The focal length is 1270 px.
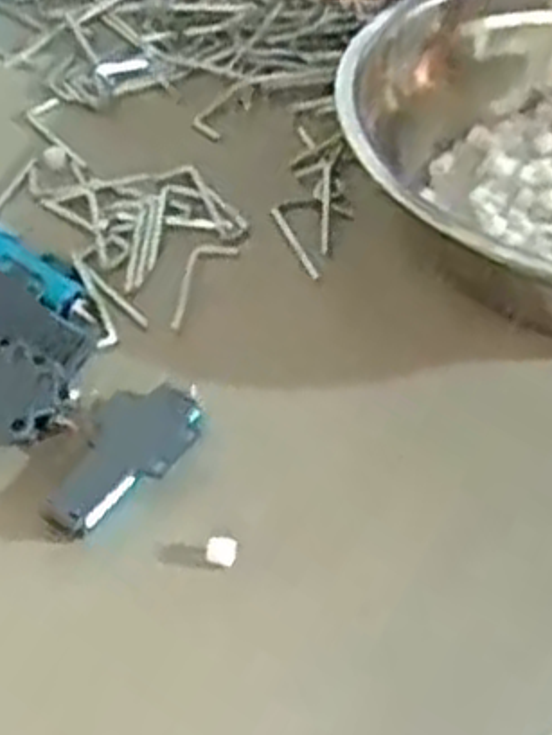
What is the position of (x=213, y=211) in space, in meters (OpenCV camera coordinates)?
(-0.030, -0.076, 0.615)

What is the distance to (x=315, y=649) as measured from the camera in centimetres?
48.2

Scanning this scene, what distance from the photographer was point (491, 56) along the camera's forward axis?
0.673m

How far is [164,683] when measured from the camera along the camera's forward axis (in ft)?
1.518

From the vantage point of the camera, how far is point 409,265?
0.585 metres

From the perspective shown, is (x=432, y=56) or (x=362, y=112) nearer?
(x=362, y=112)

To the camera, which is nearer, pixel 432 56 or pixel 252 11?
pixel 432 56

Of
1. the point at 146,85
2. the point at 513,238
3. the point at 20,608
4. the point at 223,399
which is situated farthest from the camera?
the point at 146,85

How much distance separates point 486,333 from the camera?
21.89 inches

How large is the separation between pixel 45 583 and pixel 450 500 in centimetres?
16.7

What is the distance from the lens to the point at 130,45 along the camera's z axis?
2.363 feet

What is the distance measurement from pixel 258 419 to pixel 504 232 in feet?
0.532

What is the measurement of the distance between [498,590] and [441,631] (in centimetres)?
3.3

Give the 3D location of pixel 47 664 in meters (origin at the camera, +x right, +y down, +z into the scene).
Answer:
(-0.082, 0.106, 0.458)

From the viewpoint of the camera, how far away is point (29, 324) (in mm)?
541

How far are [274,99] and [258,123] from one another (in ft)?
0.067

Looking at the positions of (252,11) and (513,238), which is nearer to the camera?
(513,238)

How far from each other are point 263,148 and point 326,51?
0.245 feet

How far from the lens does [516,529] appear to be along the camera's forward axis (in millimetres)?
529

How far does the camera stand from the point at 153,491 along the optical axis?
49.2cm

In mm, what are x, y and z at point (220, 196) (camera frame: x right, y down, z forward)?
(-27, -84, 626)

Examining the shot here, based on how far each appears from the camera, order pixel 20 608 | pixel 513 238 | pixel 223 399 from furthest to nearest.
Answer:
1. pixel 513 238
2. pixel 223 399
3. pixel 20 608

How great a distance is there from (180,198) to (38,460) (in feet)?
0.562
